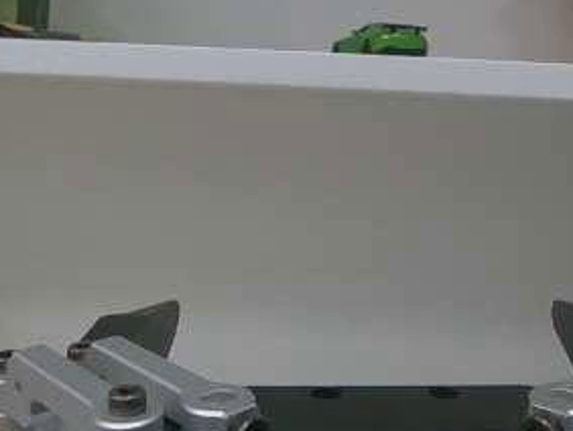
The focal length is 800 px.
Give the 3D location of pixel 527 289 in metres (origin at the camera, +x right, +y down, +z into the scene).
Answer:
(0.194, 0.059, 0.649)

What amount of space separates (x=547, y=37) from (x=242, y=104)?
0.25 meters

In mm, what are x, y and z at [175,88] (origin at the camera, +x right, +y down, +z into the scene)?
(-90, -104, 655)

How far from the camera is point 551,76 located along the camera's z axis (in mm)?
392

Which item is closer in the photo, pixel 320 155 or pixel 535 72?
pixel 535 72

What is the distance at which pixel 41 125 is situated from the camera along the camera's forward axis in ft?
2.19

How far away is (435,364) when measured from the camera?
66.4cm

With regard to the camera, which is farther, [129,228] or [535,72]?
[129,228]

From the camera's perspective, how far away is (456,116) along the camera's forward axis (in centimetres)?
63.6

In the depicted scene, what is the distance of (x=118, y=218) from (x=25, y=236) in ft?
0.26

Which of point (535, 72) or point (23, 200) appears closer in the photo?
point (535, 72)

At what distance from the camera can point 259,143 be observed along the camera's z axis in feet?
2.14

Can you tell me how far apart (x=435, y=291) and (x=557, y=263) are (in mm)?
100

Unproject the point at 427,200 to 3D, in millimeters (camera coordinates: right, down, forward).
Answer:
(114, -13, 647)

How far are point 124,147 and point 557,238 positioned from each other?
1.176 feet

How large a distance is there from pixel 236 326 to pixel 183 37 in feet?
0.79

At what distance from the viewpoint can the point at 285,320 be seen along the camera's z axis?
2.201 feet

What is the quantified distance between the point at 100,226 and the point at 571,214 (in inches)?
15.10

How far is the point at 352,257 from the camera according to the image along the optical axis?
65.9cm

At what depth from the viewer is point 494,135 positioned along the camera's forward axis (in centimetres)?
63.4

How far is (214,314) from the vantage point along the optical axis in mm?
676
